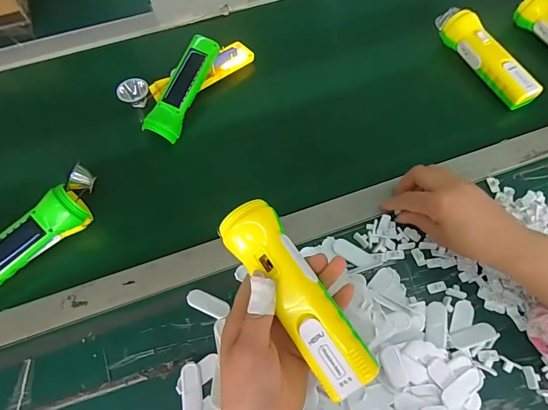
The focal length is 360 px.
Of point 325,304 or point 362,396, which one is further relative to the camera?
point 362,396

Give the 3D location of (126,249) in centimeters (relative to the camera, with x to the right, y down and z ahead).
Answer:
(-21.2, 6.5, 51.4)

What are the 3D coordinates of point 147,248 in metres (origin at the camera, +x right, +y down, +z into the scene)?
(-0.192, 0.065, 0.541)

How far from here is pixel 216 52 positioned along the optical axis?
521mm

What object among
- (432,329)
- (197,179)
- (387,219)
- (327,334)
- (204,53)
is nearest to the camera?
(327,334)

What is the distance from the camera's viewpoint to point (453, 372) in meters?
0.348

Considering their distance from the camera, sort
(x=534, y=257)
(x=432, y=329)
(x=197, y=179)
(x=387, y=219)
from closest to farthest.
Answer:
(x=534, y=257) < (x=432, y=329) < (x=387, y=219) < (x=197, y=179)

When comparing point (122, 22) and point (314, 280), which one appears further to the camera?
point (122, 22)

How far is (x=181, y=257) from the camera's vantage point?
0.418 m

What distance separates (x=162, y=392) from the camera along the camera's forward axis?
356mm

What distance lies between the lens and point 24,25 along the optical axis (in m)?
0.592

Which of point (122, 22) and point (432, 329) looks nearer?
point (432, 329)

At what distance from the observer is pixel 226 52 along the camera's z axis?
20.94 inches

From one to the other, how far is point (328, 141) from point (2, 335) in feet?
1.857

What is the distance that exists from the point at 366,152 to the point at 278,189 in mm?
180

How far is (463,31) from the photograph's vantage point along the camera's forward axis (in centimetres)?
52.1

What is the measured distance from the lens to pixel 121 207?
51.0cm

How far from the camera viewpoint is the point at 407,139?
65.1 cm

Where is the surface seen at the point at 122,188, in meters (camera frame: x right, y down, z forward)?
(-0.219, -0.023, 0.514)

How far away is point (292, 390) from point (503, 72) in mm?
495

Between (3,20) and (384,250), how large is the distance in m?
0.682

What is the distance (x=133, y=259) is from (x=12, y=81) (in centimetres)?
47.0

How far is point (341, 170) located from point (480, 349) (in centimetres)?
38.8
